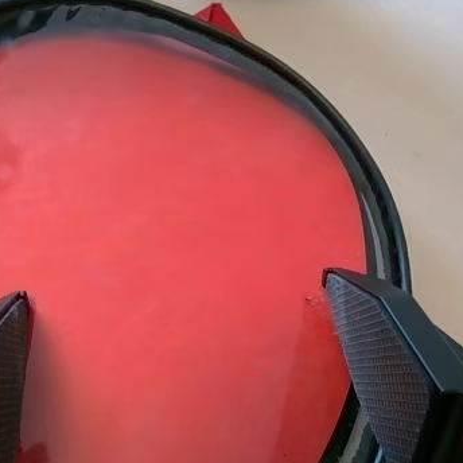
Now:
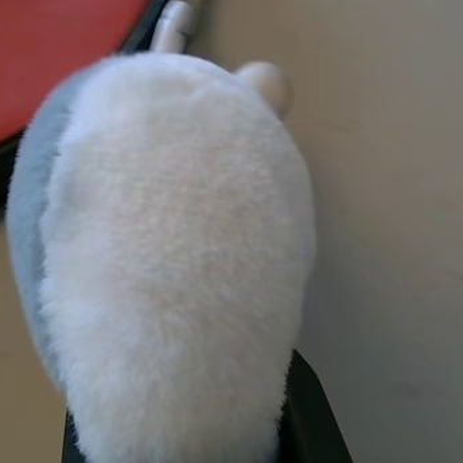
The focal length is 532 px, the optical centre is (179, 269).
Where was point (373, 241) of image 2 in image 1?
out of view
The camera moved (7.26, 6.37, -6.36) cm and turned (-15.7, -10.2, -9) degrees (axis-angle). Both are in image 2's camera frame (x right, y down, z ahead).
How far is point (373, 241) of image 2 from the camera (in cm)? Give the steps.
Same point in image 1: out of view, so can't triangulate
Depth ≈ 19.2 cm
